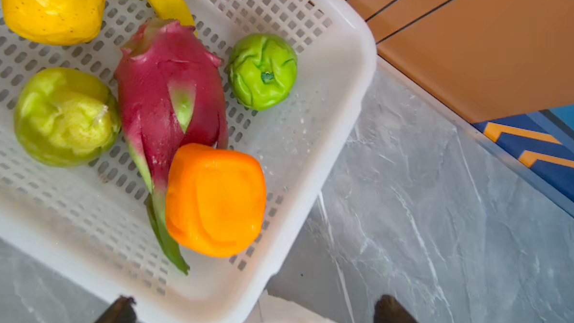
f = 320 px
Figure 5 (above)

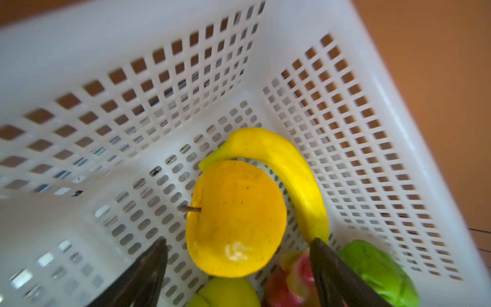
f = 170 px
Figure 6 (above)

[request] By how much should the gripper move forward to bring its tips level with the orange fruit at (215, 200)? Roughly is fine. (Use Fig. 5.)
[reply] 11 cm ahead.
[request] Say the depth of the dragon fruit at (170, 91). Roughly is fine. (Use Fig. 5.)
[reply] Somewhere near 22 cm.
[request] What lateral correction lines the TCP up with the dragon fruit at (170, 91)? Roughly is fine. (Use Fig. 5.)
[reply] Looks like 6 cm left.
